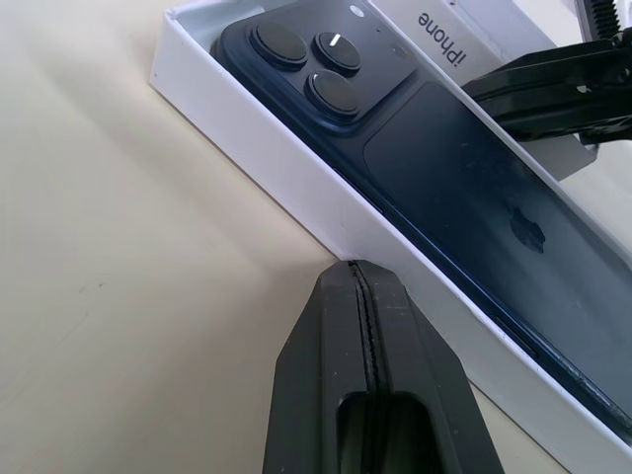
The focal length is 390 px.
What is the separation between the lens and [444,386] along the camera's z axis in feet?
0.195

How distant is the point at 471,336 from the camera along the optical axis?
9.2 centimetres

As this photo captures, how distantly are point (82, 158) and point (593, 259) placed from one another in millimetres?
157

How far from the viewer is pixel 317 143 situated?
91 millimetres

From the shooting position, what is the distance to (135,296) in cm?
8.2

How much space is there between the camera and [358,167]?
0.092 meters

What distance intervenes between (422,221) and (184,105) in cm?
6.7

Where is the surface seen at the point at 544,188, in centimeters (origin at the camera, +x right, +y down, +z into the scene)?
(8.1, -1.8, 13.7)

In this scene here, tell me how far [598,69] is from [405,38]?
2.63 inches

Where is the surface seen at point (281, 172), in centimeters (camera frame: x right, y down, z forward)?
(-0.9, -1.6, 9.5)

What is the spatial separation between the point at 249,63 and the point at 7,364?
0.258ft

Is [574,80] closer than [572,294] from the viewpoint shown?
No

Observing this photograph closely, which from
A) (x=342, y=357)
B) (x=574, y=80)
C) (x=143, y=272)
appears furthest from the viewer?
(x=574, y=80)

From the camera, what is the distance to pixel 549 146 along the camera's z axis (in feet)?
0.524

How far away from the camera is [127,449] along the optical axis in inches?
2.75

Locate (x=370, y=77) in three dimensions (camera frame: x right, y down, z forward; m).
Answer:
(0.016, -0.047, 0.113)

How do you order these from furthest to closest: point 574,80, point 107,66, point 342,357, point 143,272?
point 574,80
point 107,66
point 143,272
point 342,357

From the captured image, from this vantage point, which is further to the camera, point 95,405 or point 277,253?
point 277,253

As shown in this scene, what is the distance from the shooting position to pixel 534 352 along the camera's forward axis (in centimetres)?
9.1

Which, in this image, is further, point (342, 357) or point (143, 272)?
point (143, 272)

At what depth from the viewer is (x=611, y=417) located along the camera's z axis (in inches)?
3.66

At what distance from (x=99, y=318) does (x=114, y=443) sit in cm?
2.4
